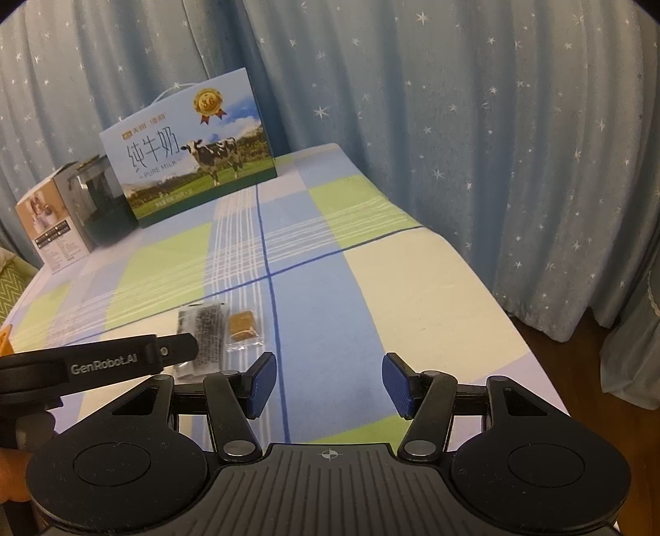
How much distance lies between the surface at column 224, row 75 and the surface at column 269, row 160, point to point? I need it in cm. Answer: approx. 16.9 centimeters
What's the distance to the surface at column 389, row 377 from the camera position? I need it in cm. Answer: approx. 11.8 centimeters
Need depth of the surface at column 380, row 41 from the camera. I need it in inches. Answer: approx. 18.8 inches
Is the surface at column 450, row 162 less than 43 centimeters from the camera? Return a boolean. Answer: false
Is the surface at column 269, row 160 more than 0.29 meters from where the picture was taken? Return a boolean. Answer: true
